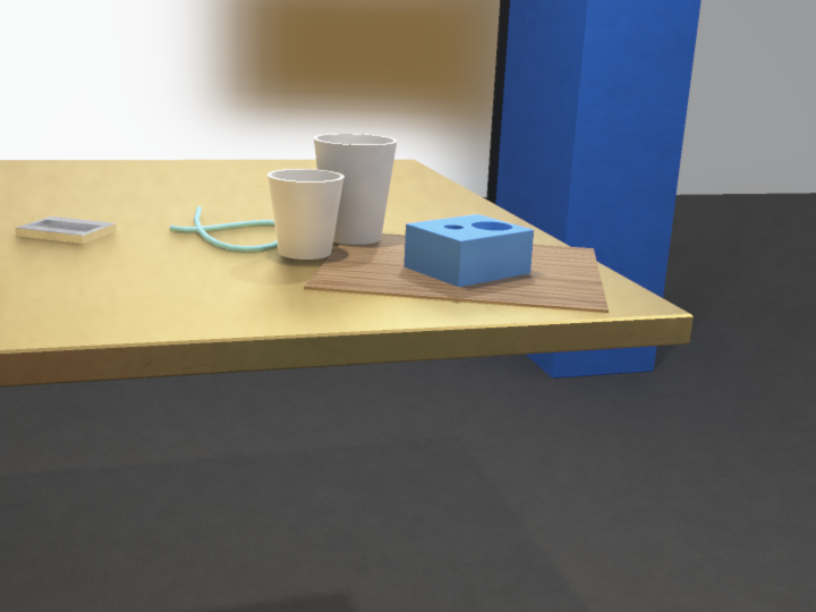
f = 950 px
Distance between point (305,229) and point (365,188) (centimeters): 9.1 cm
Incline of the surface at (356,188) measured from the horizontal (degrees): 83°
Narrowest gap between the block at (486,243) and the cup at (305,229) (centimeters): 7.3 cm
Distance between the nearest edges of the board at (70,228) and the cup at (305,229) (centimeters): 18.8 cm
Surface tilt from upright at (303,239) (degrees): 8°
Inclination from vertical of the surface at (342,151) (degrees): 7°
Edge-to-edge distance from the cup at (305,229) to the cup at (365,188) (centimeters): 0.8 cm
